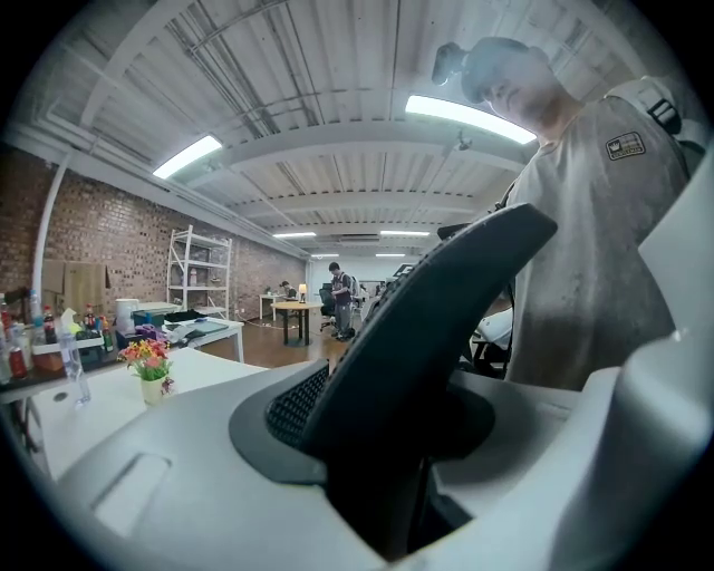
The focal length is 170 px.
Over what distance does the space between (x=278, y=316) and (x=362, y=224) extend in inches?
150.48

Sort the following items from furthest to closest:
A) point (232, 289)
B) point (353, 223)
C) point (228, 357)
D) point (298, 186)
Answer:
point (353, 223) > point (232, 289) > point (298, 186) > point (228, 357)

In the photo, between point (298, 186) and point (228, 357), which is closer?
point (228, 357)

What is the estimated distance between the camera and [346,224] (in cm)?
469.5

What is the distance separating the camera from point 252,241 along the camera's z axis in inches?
172.28

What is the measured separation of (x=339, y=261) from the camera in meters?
4.70

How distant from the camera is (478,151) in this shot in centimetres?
137.3

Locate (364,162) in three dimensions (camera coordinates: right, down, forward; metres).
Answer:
(0.082, -1.833, 2.261)

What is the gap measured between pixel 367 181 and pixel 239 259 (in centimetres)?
372.8

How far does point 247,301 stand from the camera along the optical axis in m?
4.24

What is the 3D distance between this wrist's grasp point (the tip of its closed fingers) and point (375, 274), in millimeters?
4562

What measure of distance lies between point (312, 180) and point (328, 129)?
1274 millimetres

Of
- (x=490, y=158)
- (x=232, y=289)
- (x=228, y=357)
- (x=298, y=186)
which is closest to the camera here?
(x=490, y=158)

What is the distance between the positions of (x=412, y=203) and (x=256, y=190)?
306.6 cm

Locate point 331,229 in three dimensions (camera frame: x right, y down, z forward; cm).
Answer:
(-77.9, -153.2, 472.4)

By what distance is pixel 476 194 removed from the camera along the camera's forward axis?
284.7 centimetres

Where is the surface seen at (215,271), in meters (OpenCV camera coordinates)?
(-3.110, -0.227, 3.027)

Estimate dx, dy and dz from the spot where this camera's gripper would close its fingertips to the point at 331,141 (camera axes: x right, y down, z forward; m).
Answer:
(-0.307, -1.621, 1.431)

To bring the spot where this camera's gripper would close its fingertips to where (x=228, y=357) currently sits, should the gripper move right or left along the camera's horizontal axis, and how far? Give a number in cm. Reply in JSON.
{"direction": "left", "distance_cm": 197.8}

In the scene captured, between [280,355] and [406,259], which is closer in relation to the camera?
[280,355]

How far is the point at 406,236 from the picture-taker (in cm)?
448.8

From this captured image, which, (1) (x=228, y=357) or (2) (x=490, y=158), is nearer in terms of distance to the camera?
(2) (x=490, y=158)

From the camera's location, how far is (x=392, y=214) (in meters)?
4.20

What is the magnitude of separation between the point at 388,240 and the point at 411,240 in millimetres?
620

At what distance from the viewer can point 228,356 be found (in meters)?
2.09

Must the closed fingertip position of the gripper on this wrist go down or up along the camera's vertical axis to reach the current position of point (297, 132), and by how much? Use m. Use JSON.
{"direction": "up", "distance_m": 1.846}

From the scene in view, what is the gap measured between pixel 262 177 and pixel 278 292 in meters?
3.49
